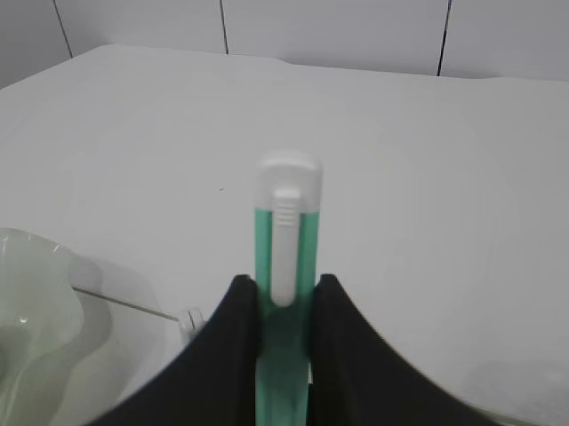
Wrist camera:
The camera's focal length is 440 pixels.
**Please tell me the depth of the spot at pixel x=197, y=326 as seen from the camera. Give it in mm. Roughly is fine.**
Close to 174 millimetres.

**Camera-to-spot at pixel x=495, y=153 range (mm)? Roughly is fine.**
Maybe 517 millimetres.

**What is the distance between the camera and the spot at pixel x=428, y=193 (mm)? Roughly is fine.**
It's about 458 millimetres away.

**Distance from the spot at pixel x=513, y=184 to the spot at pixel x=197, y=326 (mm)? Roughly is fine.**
That's roughly 404 millimetres.

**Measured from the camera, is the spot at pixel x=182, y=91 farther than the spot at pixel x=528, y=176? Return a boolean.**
True

